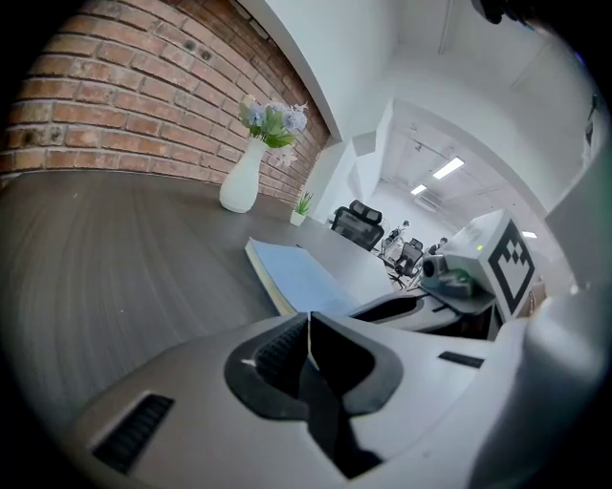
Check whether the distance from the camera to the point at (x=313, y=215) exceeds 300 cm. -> no
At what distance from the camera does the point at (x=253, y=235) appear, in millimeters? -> about 293 mm
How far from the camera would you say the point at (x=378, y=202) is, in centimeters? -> about 438.8 cm
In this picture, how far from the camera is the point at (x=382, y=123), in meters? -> about 0.929 m
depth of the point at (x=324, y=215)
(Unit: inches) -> about 56.9 in
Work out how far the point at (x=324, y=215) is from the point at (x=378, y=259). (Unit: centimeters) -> about 85.3 cm
